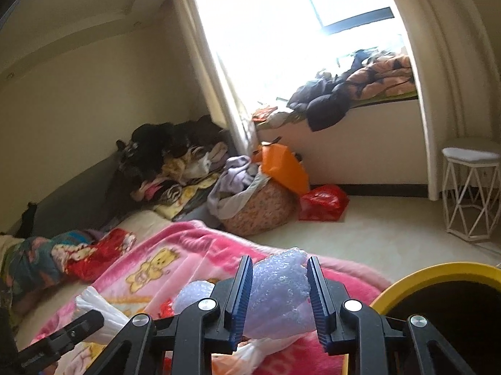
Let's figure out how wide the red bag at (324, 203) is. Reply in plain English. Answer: Looks like 0.35 m.
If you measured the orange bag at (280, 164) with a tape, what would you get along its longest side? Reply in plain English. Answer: It's 0.42 m long.
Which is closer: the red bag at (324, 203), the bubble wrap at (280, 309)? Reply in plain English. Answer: The bubble wrap is closest.
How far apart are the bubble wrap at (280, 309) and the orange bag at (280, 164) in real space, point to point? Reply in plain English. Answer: Around 1.46 m, point to point.
